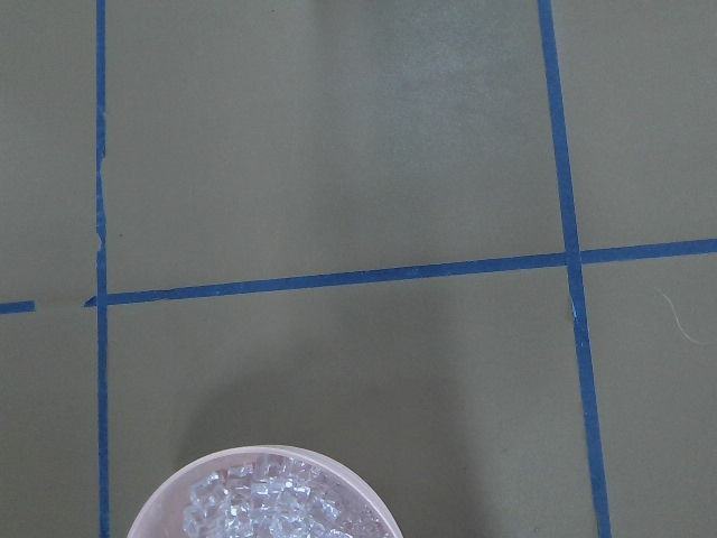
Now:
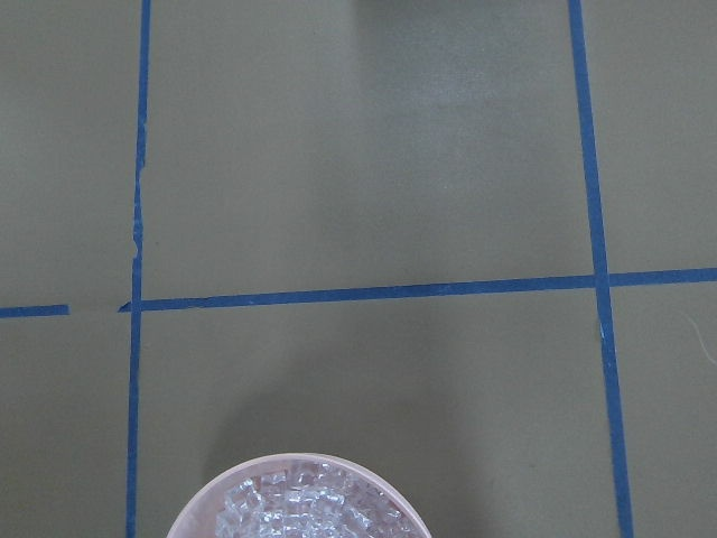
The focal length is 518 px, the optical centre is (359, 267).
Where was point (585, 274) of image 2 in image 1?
[556, 251]
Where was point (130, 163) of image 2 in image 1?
[90, 153]
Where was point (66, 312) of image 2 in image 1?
[32, 308]
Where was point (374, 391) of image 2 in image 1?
[344, 379]
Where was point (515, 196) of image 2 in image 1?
[483, 174]
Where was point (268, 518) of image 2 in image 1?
[235, 511]
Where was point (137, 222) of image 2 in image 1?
[99, 214]
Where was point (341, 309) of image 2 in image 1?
[308, 297]
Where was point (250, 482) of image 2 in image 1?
[216, 476]
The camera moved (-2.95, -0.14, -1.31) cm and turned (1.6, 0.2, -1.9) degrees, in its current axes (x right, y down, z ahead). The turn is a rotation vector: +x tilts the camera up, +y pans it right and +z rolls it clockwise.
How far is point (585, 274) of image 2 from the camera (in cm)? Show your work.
In image 1: (556, 251)
Lens distortion: small
With the camera's turn undone = (556, 251) rotated by (-1.6, -0.2, 1.9) degrees = (554, 272)
Disparity in x = 554 - 585 = -31 px
Pixels from centre = 554 - 359 = 195 px
Depth = (focal length · move right - pixels from centre · move ahead) / disparity = (518 · (-2.95) - 195 · (-1.31)) / (-31) = (-1528.1 - (-255.45)) / (-31) = -1272.65 / (-31) = 41.1 cm
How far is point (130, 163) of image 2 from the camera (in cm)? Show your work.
In image 1: (90, 153)
Lens distortion: small
With the camera's turn undone = (90, 153) rotated by (-1.6, -0.2, 1.9) degrees = (93, 159)
Disparity in x = 93 - 130 = -37 px
Pixels from centre = 93 - 359 = -266 px
Depth = (focal length · move right - pixels from centre · move ahead) / disparity = (518 · (-2.95) - (-266) · (-1.31)) / (-37) = (-1528.1 - 348.46) / (-37) = -1876.56 / (-37) = 50.7 cm
